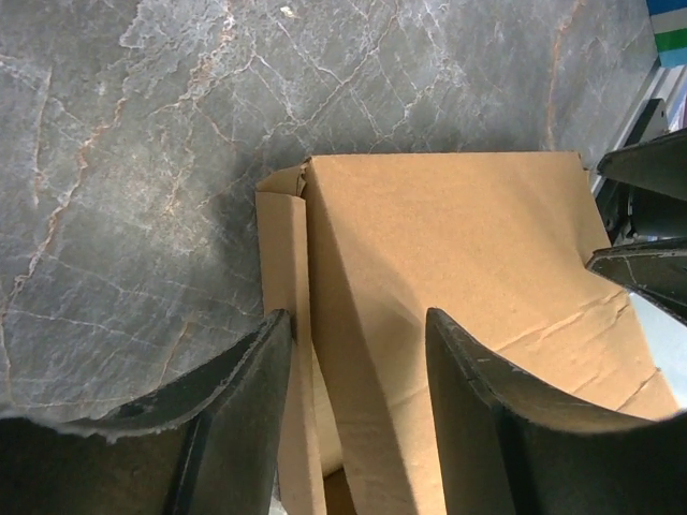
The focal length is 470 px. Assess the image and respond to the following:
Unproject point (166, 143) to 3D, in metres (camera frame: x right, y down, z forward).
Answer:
(-0.054, -0.035, 0.145)

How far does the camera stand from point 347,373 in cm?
14.6

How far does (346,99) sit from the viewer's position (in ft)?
0.616

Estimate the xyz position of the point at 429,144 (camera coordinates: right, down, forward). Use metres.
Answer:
(0.042, -0.055, 0.223)

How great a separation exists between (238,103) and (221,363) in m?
0.096

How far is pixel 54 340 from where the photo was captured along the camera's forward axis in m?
0.133

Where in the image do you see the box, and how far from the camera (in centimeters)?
(458, 247), 17.4 centimeters

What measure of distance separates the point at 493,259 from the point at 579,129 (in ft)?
0.648

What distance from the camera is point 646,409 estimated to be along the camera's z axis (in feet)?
0.756

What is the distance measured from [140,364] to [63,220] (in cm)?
4.9

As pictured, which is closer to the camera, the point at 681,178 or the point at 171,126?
the point at 171,126

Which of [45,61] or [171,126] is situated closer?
[45,61]

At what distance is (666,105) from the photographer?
0.430 metres

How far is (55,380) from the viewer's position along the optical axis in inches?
5.30

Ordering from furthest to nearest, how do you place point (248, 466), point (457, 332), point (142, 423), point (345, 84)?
1. point (345, 84)
2. point (457, 332)
3. point (248, 466)
4. point (142, 423)

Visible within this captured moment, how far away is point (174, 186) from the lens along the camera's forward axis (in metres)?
0.149

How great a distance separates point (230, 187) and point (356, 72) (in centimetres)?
7.4

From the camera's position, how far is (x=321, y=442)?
0.554ft
